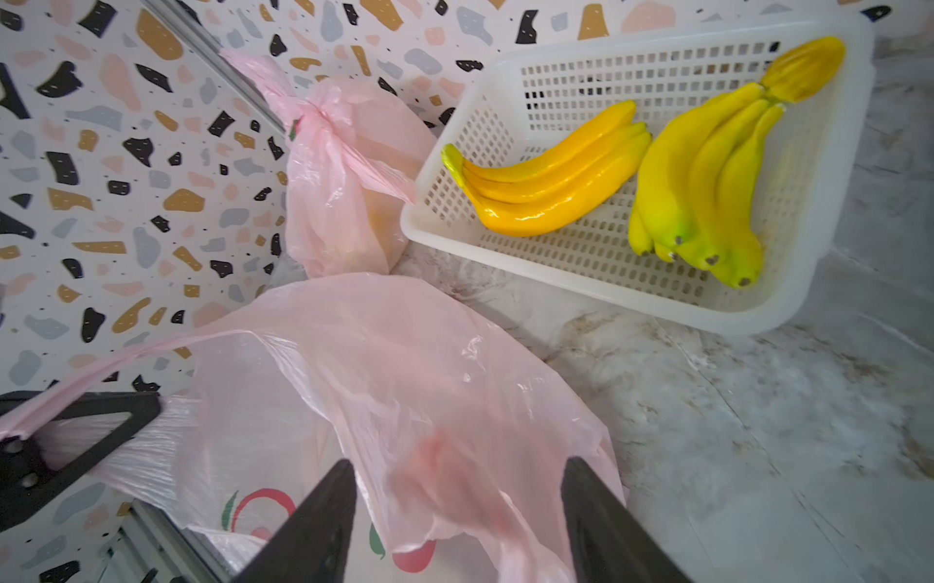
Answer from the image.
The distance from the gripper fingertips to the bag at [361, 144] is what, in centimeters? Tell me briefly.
The separation between the fingertips and the bag at [361, 144] measures 39.9 centimeters.
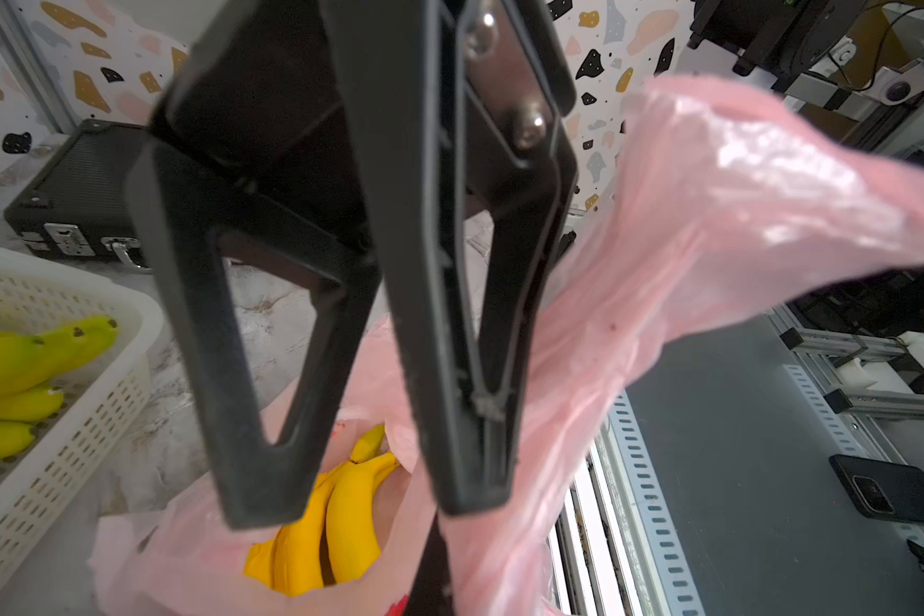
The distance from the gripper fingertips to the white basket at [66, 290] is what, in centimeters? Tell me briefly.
The separation between the fingertips and the white basket at [66, 290] measures 39.4 centimeters.
